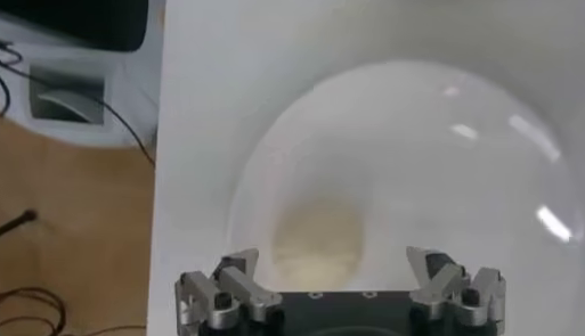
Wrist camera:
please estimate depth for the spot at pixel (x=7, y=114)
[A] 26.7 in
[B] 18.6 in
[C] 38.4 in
C
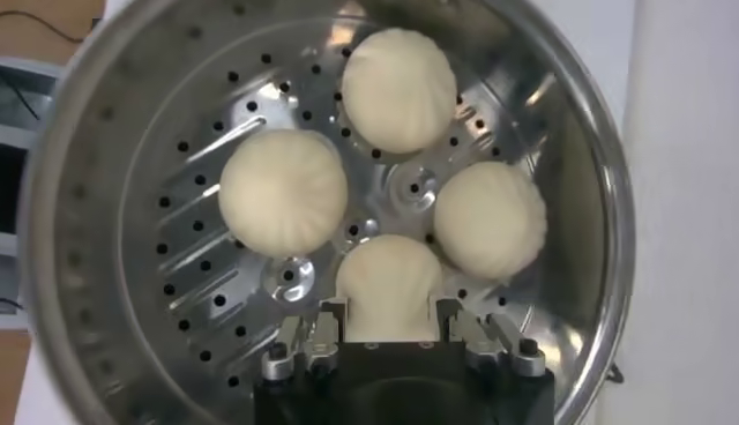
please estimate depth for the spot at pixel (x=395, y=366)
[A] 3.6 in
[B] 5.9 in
B
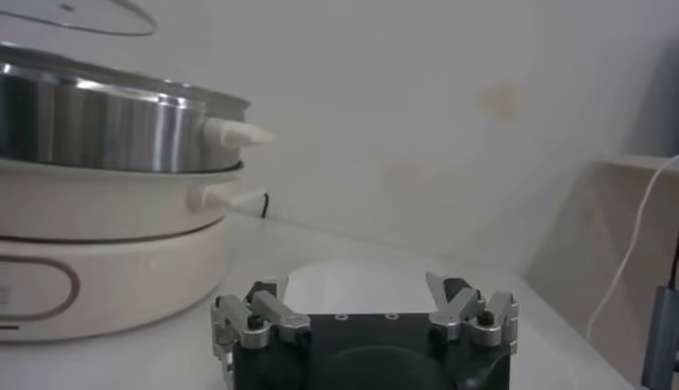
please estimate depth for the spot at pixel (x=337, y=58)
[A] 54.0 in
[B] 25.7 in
B
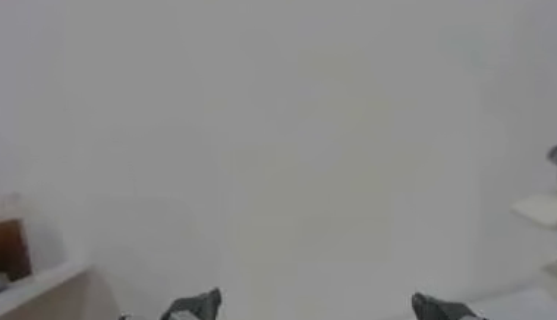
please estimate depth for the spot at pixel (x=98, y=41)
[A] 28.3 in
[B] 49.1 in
A
